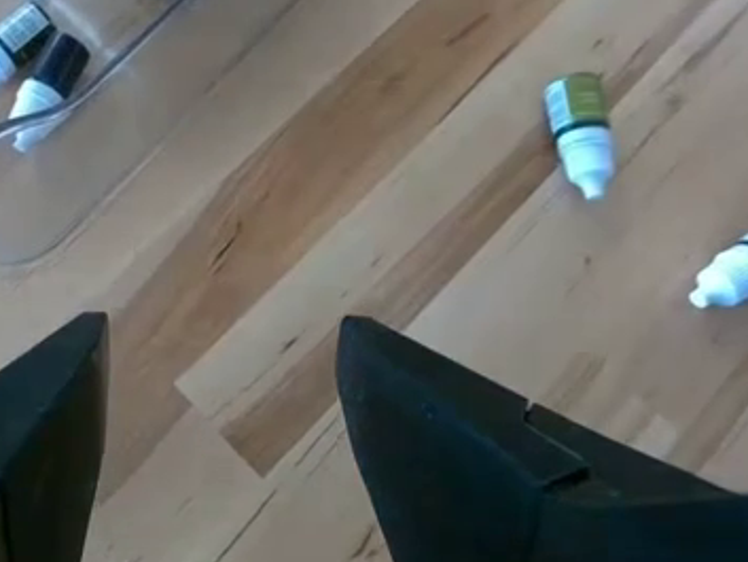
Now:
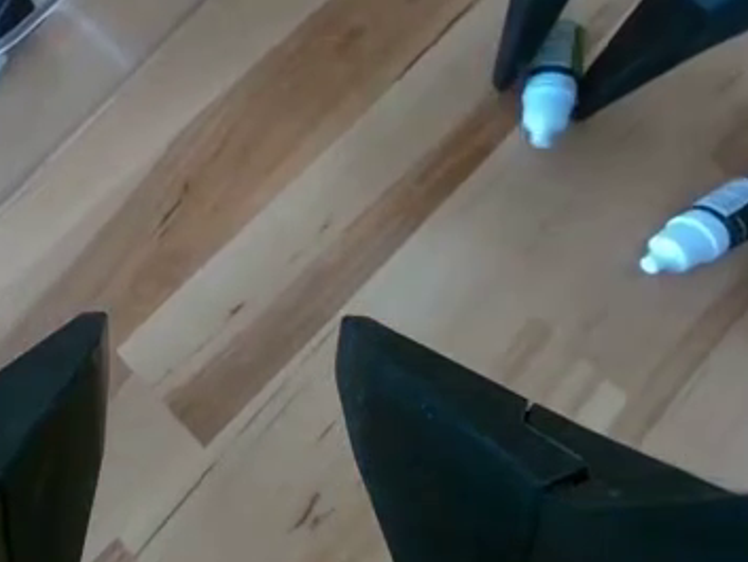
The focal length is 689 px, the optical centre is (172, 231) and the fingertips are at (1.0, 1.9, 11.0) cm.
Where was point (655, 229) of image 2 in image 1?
[702, 265]
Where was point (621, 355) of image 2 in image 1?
[673, 389]
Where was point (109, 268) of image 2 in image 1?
[166, 304]
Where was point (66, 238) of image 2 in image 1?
[124, 276]
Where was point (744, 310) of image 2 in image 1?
out of view
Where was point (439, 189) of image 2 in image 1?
[483, 228]
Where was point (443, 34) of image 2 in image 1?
[482, 79]
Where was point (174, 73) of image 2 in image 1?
[223, 118]
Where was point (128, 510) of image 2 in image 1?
[189, 540]
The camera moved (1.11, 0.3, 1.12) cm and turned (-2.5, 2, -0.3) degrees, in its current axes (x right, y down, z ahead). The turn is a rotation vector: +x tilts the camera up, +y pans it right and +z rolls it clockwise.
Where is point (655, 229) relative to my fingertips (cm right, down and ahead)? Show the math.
Match in image 1: (702, 265)
Lens distortion: small
Corrected for the turn = (702, 265) rotated by (2.5, -2, 0.3) degrees = (664, 237)
Shift in x = 664 - 655 = 9 px, too small to triangulate
Depth by eye ≈ 25.2 cm
Right of the camera ≈ 17.9 cm
Down from the camera ≈ -0.1 cm
Offset = (right, down, depth) - fingertips = (17.9, -0.1, 25.2) - (1.0, 1.9, 11.0) = (16.9, -2.0, 14.2) cm
Between the fingers? no
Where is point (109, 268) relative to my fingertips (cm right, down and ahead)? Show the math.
Match in image 1: (166, 304)
Lens distortion: small
Corrected for the turn = (166, 304) rotated by (2.5, -2, 0.3) degrees = (142, 274)
Shift in x = 142 - 109 = 33 px
Pixels from centre = 142 - 172 = -30 px
Depth = (focal length × move right - pixels from centre × move ahead) / shift = (689 × 1.11 - (-30) × 1.12) / 33 = (764.79 - (-33.6)) / 33 = 798.39 / 33 = 24.2 cm
Right of the camera = (x - centre x) × depth / focal length = (109 - 172) × 24.2 / 689 = -2.2 cm
Down from the camera = (y - centre y) × depth / focal length = (268 - 231) × 24.2 / 689 = 1.3 cm
Offset = (right, down, depth) - fingertips = (-2.2, 1.3, 24.2) - (1.0, 1.9, 11.0) = (-3.2, -0.6, 13.2) cm
Between the fingers? no
